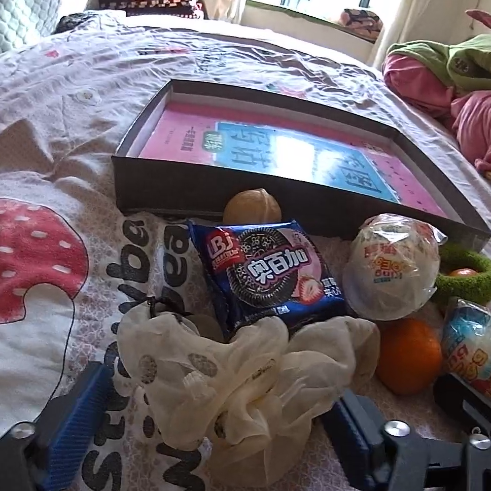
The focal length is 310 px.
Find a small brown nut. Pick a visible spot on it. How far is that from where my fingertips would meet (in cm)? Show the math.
Where the fingertips would meet: at (212, 364), depth ≈ 13.1 cm
Small brown nut: at (251, 206), depth ≈ 16.1 cm
Forward = object depth - fingertip depth = 16.1 - 13.1 = 3.0 cm
Right of the fingertips ≈ 2.0 cm
Down from the fingertips ≈ -7.5 cm
Distance = sqrt(forward^2 + right^2 + down^2) = sqrt(3.0^2 + 2.0^2 + (-7.5)^2) = 8.3 cm
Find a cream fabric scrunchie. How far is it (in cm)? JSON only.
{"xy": [244, 381], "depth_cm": 8.5}
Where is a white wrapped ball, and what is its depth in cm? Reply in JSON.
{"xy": [393, 272], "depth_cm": 12.6}
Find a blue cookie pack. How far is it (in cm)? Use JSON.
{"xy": [264, 275], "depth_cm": 13.0}
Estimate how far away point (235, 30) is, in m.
0.97
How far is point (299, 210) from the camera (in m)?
0.18
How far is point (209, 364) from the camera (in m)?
0.09
